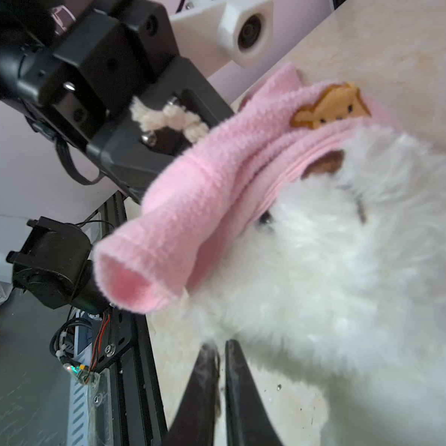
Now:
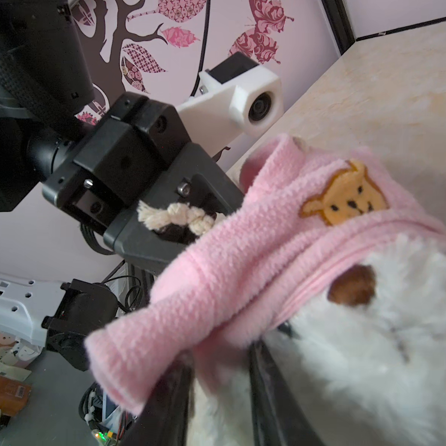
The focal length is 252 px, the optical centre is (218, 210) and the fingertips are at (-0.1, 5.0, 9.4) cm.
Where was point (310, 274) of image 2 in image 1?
[291, 162]
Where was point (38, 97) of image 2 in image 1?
out of view
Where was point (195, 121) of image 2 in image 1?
[182, 37]
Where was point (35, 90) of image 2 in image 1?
out of view
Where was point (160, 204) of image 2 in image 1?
[155, 105]
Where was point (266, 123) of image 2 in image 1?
[255, 52]
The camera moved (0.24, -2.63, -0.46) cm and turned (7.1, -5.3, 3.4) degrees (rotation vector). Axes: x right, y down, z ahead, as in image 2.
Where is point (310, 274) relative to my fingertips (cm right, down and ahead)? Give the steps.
Same point in image 1: (291, 162)
Lens distortion: small, but non-square pixels can throw off triangulation
Estimated depth ≈ 8.0 cm
Right of the camera = (x - centre x) × depth / focal length = (310 - 218) × 8.0 / 252 = 2.9 cm
Down from the camera = (y - centre y) × depth / focal length = (274 - 210) × 8.0 / 252 = 2.0 cm
From the fingertips = (right, down, depth) - fingertips = (2.9, 2.0, 8.0) - (-0.1, 5.0, 9.4) = (3.0, -3.0, -1.4) cm
Between the fingers? no
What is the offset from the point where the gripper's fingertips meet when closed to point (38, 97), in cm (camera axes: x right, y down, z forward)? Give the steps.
Same point in image 1: out of view, so can't triangulate
Estimated depth ≈ 12.8 cm
Right of the camera ≈ -9.1 cm
Down from the camera ≈ -5.4 cm
From the fingertips = (right, down, depth) - fingertips = (-9.1, -5.4, 12.8) - (-0.1, 5.0, 9.4) = (-9.0, -10.4, 3.4) cm
Between the fingers? no
